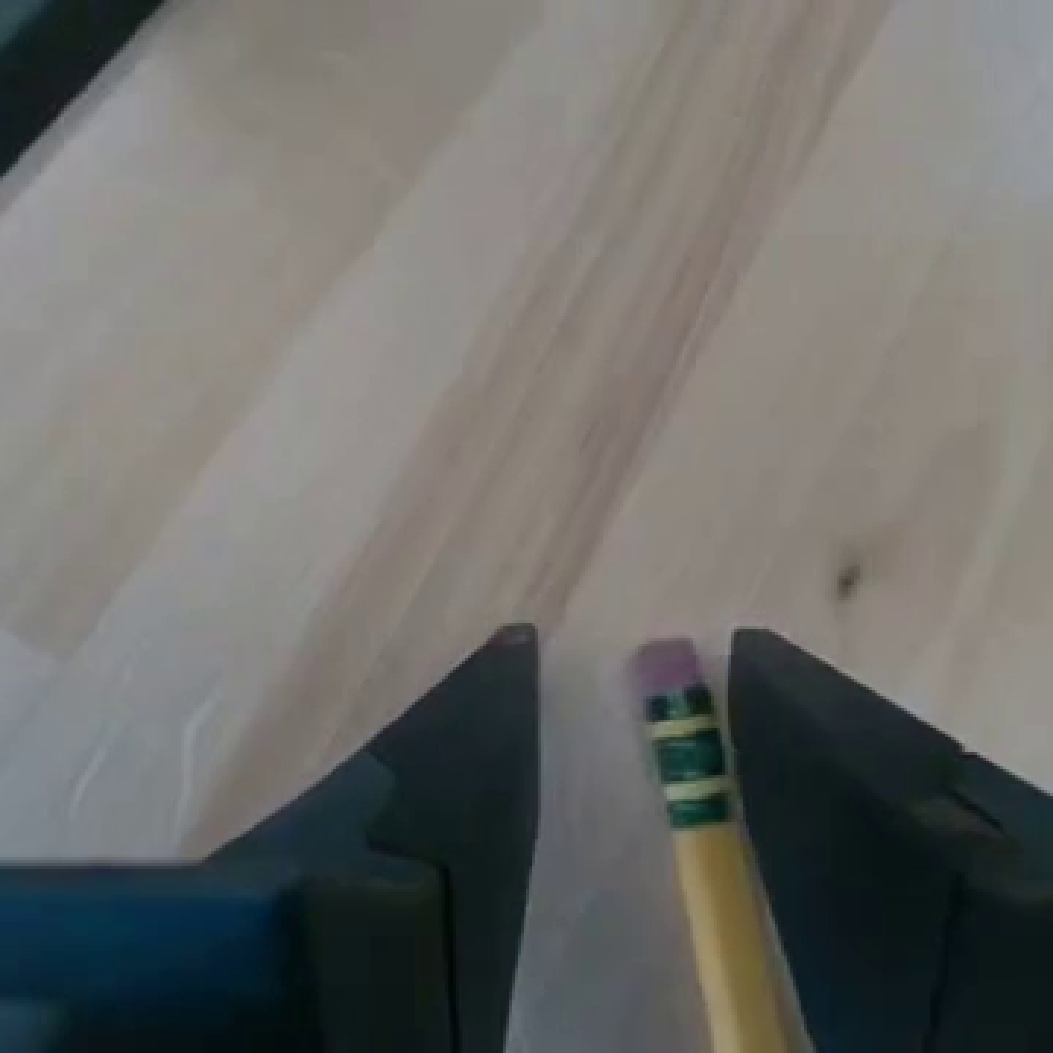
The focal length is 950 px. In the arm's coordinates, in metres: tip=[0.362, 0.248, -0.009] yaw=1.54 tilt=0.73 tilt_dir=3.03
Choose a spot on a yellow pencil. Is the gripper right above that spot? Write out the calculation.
Yellow pencil: pixel (700, 820)
Going straight down, the gripper lands at: (645, 687)
Error right in the image ≈ 0.005 m
Error up in the image ≈ -0.015 m
Image right, in the arm's axes = (cos(yaw), sin(yaw)) = (cos(1.54), sin(1.54)) = (0.031, 1.000)
Image up, in the arm's axes = (-sin(yaw), cos(yaw)) = (-1.000, 0.031)
Move = error right × image right + error up × image up = 0.005 × (0.031, 1.000) + (-0.015) × (-1.000, 0.031) = (0.015, 0.005) m
Goal = tip + move = (0.362, 0.248) + (0.015, 0.005) = (0.377, 0.253) m
Distance to move = √(0.015² + 0.005²) = 0.016 m
Lined up (within 0.02 m)? 0.016 < 0.02, so yes
